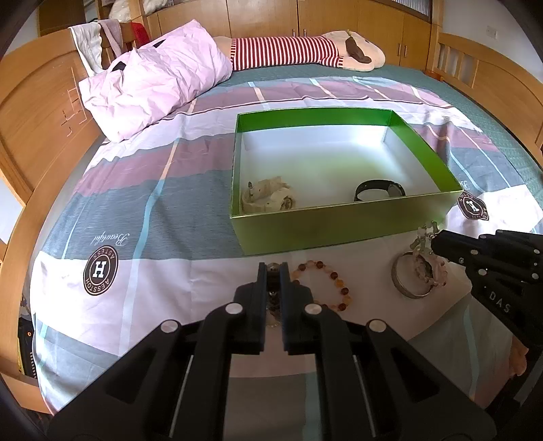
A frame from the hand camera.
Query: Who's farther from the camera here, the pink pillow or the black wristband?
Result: the pink pillow
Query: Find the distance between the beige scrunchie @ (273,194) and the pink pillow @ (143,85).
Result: 22.4 in
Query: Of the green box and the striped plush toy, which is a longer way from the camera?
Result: the striped plush toy
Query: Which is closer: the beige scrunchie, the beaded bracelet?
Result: the beaded bracelet
